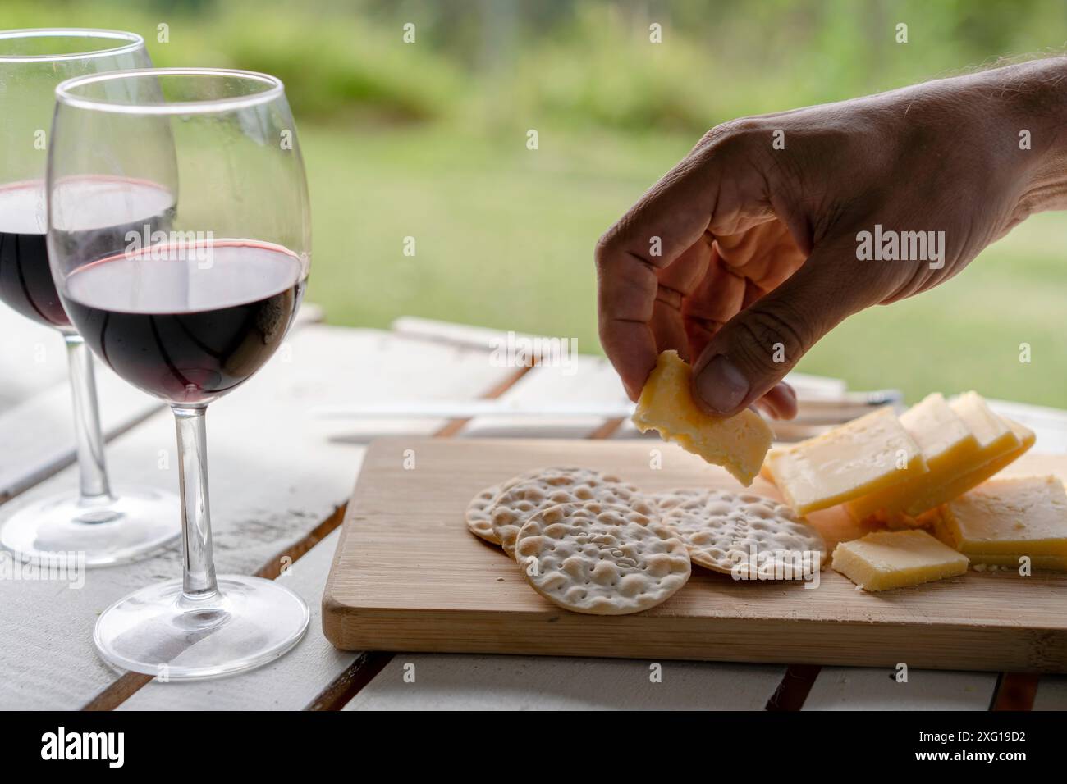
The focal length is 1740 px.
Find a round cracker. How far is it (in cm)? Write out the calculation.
Location: (601, 557)
Opposite edges: (515, 546), (690, 570)
Size in pixels = sqrt((690 - 515)^2 + (570 - 546)^2) = 177 px
True size ≈ 6.1 cm
Distance = focal length * true size / size in pixels = 1740 * 6.1 / 177 = 60.0 cm
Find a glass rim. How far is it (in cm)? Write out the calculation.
Location: (171, 107)
Opposite edges: (56, 94), (284, 89)
Size in pixels = sqrt((284 - 56)^2 + (94 - 89)^2) = 228 px
True size ≈ 7.0 cm
Distance = focal length * true size / size in pixels = 1740 * 7.0 / 228 = 53.4 cm
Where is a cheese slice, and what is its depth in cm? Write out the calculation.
Location: (846, 462)
Opposite edges: (776, 483), (914, 443)
Size in pixels = sqrt((914 - 776)^2 + (483 - 443)^2) = 144 px
True size ≈ 5.5 cm
Distance = focal length * true size / size in pixels = 1740 * 5.5 / 144 = 66.5 cm
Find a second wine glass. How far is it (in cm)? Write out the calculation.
Location: (184, 312)
Opposite edges: (171, 68), (205, 674)
Size in pixels = sqrt((205 - 171)^2 + (674 - 68)^2) = 607 px
True size ≈ 19.0 cm
Distance = focal length * true size / size in pixels = 1740 * 19.0 / 607 = 54.5 cm
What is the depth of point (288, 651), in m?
0.587
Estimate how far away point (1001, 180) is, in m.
0.657
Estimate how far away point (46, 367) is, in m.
0.869
